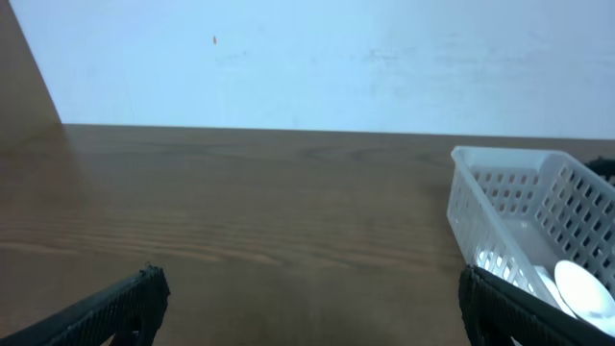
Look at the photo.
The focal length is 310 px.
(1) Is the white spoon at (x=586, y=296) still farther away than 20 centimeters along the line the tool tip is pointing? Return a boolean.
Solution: False
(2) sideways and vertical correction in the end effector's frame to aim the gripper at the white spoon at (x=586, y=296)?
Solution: Right 9.8 inches, down 5.8 inches
